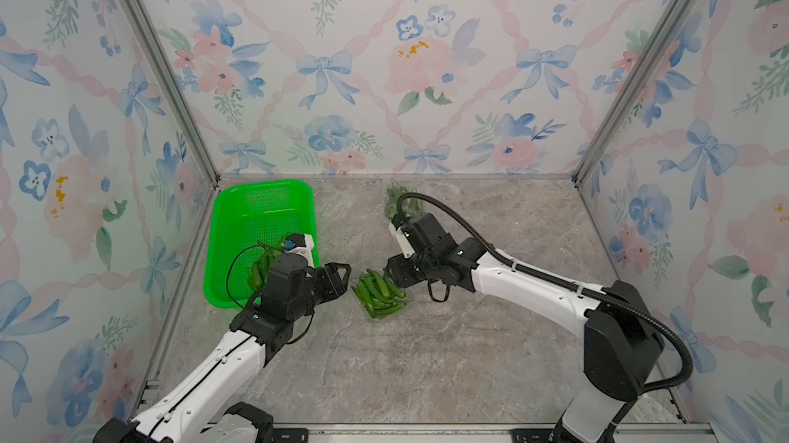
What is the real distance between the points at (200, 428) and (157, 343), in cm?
55.1
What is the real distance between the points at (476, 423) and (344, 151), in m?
0.804
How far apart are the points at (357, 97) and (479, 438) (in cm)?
86.4
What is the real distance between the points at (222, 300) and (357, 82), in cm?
63.8
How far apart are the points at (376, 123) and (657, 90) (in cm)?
70.9
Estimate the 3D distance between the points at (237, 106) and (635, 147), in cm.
108.3
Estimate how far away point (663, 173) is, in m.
0.925
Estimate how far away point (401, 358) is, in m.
0.874
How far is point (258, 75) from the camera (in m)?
1.000
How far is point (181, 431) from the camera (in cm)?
43.2
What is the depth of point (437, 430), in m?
0.790
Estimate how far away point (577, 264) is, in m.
1.031
